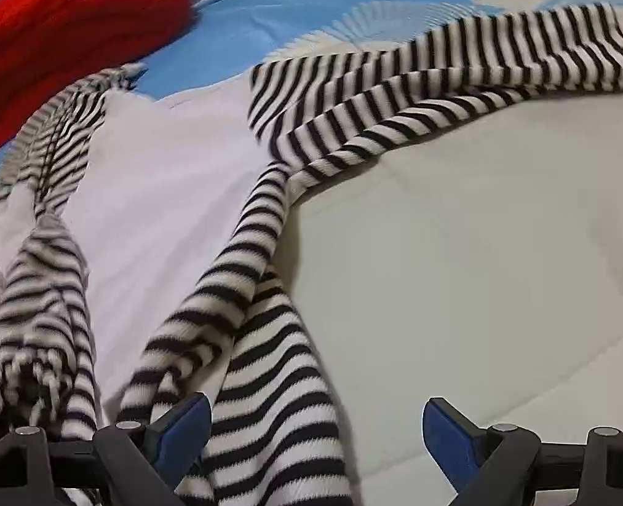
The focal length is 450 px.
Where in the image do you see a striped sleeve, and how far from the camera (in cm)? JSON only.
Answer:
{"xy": [273, 376], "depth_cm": 20.7}

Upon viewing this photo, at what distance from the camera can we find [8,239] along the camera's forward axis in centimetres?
39.4

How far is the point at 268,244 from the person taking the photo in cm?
25.5

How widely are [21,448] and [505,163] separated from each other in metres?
0.28

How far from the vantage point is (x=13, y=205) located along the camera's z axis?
16.88 inches

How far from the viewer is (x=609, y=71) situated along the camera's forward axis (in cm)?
27.3

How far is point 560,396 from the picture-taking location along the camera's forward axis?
0.16 meters

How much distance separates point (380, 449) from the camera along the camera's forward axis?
0.580 feet

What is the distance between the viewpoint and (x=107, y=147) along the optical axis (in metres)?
0.44

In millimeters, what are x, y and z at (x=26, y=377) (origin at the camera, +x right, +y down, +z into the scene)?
(-177, 73, 238)

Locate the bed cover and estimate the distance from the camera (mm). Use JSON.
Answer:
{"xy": [537, 253], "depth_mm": 216}

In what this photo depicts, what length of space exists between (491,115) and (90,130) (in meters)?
0.41

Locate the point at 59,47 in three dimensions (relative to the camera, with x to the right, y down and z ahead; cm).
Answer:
(-44.2, -37.5, 67.3)

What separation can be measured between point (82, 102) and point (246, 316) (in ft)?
1.42

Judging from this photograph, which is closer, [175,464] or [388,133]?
[175,464]

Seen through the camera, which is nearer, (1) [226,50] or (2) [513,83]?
(2) [513,83]

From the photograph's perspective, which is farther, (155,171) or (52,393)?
(155,171)

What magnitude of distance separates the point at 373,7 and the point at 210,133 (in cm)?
30.5

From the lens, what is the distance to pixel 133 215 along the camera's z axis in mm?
328
